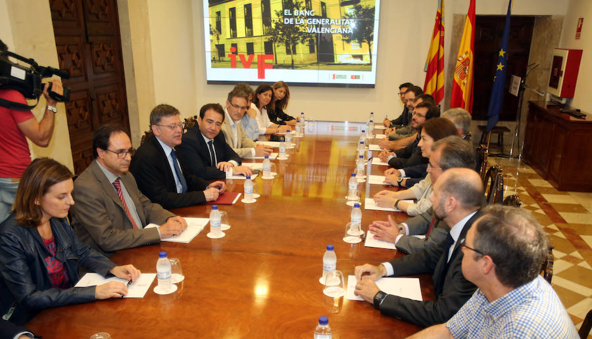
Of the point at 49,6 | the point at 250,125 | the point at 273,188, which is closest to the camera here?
the point at 273,188

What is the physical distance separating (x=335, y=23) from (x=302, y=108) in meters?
1.71

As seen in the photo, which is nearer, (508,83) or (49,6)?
(49,6)

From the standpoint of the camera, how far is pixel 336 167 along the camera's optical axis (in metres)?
4.23

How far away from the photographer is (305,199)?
3.31 meters

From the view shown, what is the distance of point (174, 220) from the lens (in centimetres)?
271

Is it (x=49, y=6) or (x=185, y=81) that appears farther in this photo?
(x=185, y=81)

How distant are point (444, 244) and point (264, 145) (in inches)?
119

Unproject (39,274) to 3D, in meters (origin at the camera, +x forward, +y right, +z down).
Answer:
(2.09, -1.25, 0.51)

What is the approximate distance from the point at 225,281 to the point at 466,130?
2738 mm

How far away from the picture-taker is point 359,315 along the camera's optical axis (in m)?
1.91

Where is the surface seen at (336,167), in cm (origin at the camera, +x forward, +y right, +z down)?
(421, 40, -2)

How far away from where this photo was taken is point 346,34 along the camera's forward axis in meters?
8.02

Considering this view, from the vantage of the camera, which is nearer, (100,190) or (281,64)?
(100,190)

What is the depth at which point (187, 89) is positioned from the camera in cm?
831

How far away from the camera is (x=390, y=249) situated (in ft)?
8.29

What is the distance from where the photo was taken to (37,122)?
3016mm

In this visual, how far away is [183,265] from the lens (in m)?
2.30

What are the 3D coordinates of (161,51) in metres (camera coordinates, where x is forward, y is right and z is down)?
(7.14, -2.23, -1.96)

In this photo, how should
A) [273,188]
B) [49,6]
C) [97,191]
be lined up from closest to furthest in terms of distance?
[97,191] → [273,188] → [49,6]

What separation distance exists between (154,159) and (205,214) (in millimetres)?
610

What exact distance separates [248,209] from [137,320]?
1360 millimetres

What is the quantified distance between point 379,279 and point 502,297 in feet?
2.67
